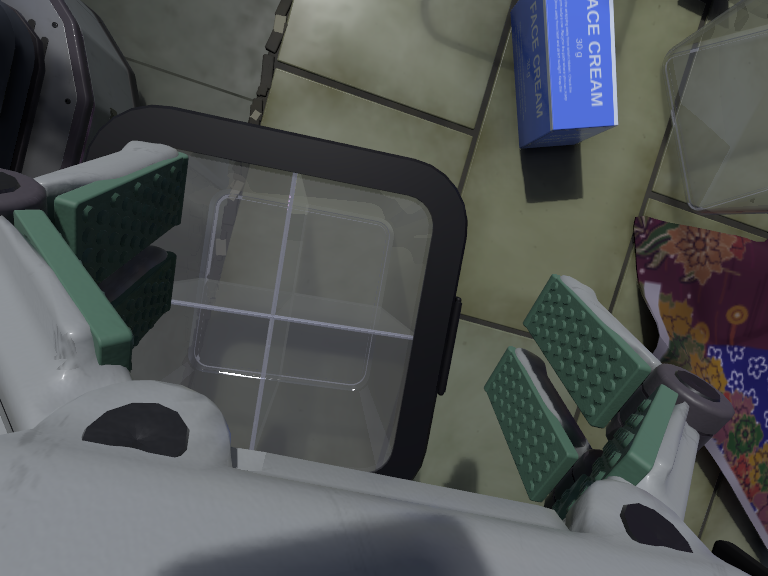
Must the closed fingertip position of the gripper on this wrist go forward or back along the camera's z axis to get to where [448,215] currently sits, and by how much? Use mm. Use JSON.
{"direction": "forward", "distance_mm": 31}

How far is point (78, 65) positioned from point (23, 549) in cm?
82.7

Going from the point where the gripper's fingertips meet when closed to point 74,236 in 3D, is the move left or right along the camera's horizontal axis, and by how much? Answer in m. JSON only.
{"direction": "left", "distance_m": 0.046}

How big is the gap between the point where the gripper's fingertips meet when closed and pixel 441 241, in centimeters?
4.8

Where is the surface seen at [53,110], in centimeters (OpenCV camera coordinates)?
(-50.8, -27.3, 62.2)

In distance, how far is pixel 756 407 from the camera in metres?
0.301

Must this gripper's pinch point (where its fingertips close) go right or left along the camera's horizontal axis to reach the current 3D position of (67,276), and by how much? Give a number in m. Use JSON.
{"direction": "left", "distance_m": 0.033}

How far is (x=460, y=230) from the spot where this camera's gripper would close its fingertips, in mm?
55

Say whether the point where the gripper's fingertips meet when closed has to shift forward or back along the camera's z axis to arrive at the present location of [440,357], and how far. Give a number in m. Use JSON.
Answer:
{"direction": "forward", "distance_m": 0.036}

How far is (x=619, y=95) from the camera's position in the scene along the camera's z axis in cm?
27.4

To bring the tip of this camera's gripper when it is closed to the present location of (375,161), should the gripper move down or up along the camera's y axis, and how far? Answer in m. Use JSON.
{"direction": "up", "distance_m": 0.049}

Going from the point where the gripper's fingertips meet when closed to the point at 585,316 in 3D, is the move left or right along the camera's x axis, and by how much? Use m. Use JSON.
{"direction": "right", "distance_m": 0.062}

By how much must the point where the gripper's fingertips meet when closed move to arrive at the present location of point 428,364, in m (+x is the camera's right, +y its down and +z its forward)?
(0.025, 0.030, 0.035)

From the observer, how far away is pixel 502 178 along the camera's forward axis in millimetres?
268

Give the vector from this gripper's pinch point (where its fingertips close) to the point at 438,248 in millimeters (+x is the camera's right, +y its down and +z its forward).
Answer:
(29, -17, 31)

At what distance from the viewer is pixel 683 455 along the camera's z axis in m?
0.073

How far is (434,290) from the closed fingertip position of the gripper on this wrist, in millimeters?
43

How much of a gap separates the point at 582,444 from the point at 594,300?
0.040 meters

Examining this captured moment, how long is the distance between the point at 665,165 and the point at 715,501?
0.854 feet

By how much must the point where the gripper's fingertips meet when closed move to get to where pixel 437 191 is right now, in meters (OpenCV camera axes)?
(0.028, -0.039, 0.029)
